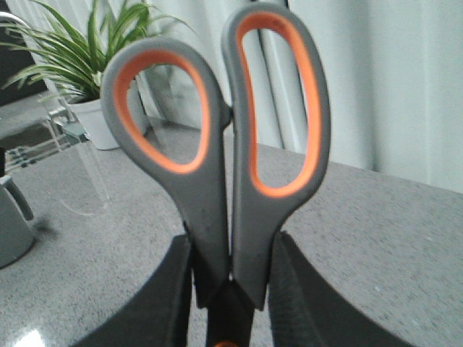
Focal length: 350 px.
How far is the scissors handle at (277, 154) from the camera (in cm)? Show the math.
True size ≈ 3.5 cm
Opposite edges: (235, 156), (328, 152)
Size in the image = √((328 - 235)² + (156 - 152)²) = 93 px
Depth = focal length × true size / size in the image = 350 × 3.5 / 93 = 13.2 cm
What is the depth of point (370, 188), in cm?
51.5
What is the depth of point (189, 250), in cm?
10.0
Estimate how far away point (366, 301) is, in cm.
34.6
